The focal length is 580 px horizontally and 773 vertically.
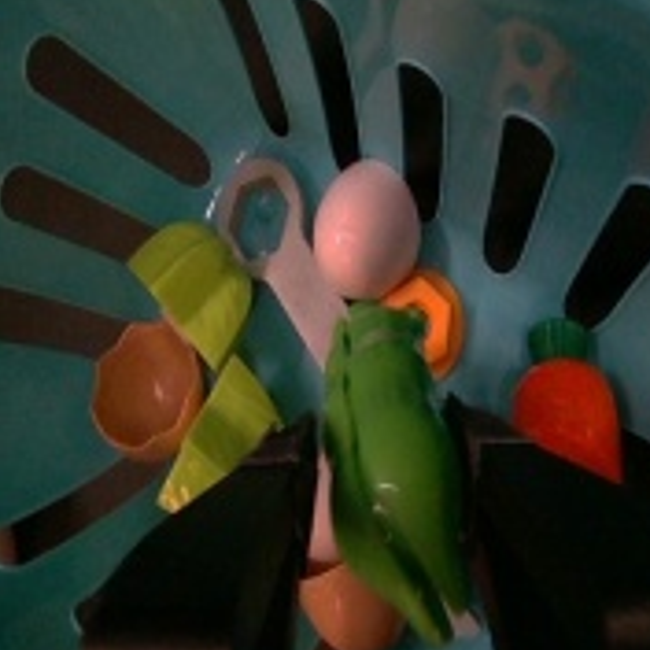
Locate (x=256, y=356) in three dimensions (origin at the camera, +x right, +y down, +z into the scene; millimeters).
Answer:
(-27, 9, 232)

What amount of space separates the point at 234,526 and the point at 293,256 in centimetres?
14.4

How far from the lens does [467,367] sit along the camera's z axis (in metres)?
0.216

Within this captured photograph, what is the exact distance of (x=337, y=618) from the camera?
188 mm

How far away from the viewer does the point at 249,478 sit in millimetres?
107

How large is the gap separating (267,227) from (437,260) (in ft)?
0.222

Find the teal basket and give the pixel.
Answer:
[101,175]

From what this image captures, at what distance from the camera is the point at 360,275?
0.654 feet

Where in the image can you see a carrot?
(570, 415)

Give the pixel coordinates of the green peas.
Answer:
(393, 478)

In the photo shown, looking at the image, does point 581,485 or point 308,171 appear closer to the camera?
point 581,485

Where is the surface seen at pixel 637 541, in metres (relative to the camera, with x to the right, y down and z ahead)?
(0.044, 0.023, 0.078)

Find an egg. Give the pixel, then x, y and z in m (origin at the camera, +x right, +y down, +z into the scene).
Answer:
(363, 227), at (0.013, -0.025, 0.197)

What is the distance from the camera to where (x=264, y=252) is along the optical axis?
0.232 metres

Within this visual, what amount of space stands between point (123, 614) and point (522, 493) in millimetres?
63

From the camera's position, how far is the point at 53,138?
0.195 metres

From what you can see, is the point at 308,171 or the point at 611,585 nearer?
the point at 611,585

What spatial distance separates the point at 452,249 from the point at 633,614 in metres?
0.154

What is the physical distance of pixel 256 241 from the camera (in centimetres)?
23.4

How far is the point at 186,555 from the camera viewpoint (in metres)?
0.084
